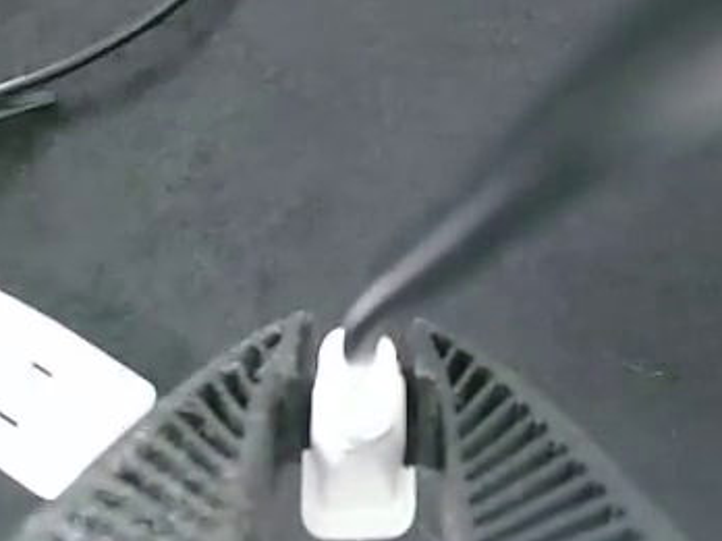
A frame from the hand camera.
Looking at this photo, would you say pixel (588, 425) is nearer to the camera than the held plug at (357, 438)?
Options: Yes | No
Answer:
No
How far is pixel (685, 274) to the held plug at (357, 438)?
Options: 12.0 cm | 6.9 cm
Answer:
12.0 cm
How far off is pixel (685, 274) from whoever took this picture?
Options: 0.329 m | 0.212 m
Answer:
0.212 m
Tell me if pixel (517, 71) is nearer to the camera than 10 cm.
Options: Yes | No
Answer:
No
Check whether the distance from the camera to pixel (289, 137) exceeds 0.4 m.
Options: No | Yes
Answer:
No
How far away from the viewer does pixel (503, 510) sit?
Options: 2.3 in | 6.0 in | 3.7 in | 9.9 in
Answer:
3.7 in
